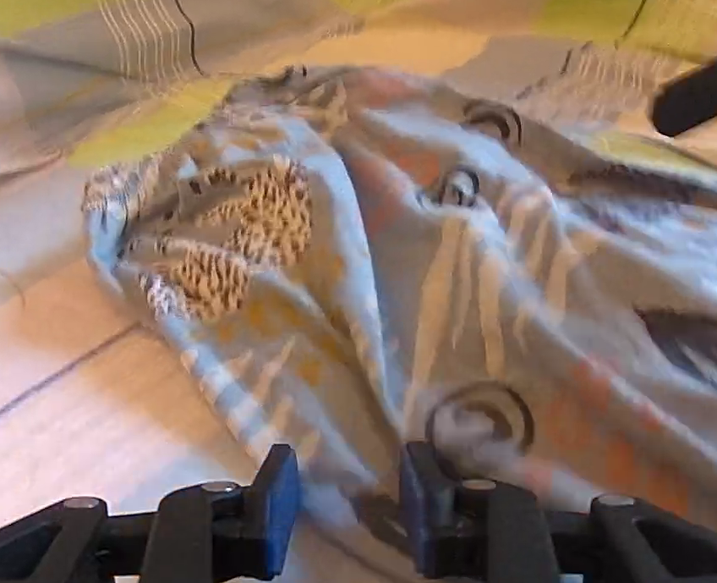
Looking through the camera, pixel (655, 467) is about 149 mm away.
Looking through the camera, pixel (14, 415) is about 198 mm away.
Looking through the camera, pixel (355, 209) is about 235 mm away.
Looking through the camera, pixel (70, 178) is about 369 mm away.
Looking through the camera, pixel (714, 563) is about 68 mm away.
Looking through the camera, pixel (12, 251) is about 301 mm away.
